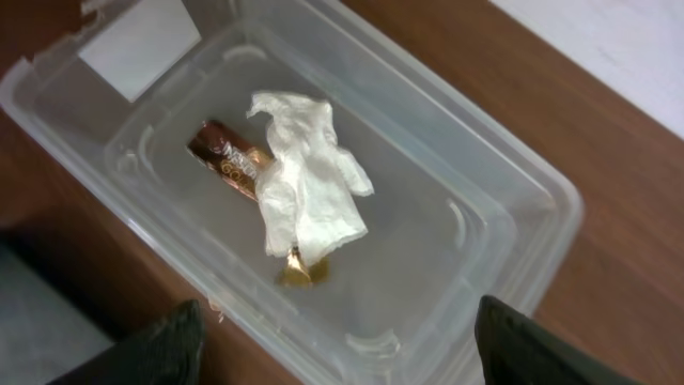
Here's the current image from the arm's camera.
Input: Tell me the depth offset from the spot at (82, 350) to the spot at (616, 109). Use centimetres.
Output: 8.6 cm.
Input: So how far away from us is the spot at (189, 328) in this picture, in centimetres?
Output: 8.7 cm.
Input: Distance from the spot at (189, 328) to the spot at (637, 316), in centimetres?
Output: 38.2 cm.
Input: Which one is more distant from the lens: the spot at (164, 179) or the spot at (53, 126)?
Output: The spot at (164, 179).
Input: Tell me the distance between the camera and the spot at (597, 233). Use centimetres.
Output: 32.2 cm.
Input: How far is the spot at (637, 316) from me, looking through this camera, in centimetres?
Output: 30.8 cm.
